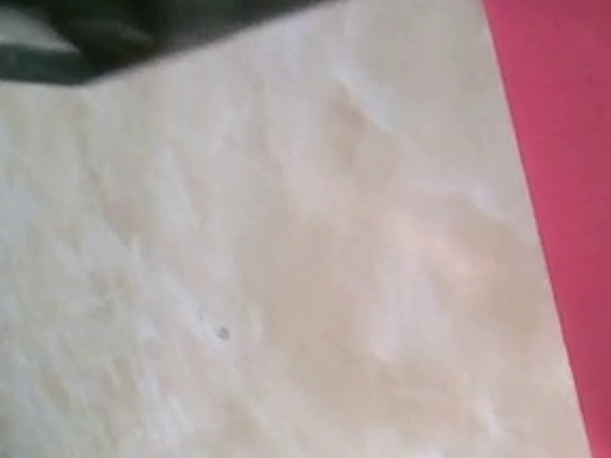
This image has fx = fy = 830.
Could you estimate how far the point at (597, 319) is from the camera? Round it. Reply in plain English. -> Its depth is about 11 centimetres.
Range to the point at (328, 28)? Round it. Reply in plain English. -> About 15 centimetres.
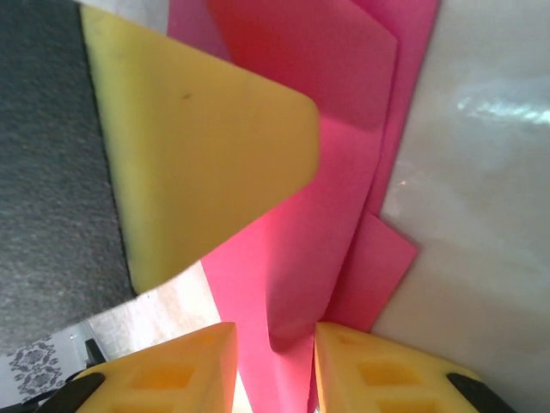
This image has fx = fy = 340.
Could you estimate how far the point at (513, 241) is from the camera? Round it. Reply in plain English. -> Its depth is about 5 centimetres.
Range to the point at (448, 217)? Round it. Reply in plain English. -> About 6 centimetres.
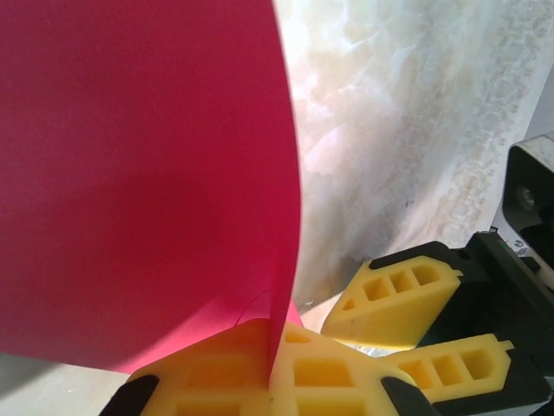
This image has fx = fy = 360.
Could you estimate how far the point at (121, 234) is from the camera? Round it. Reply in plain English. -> Its depth is about 8 centimetres.
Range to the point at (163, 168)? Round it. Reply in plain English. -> About 8 centimetres.
